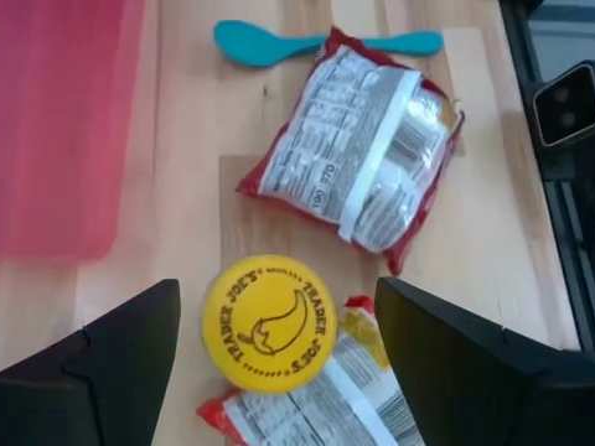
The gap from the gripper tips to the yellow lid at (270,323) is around 3.2 centimeters.
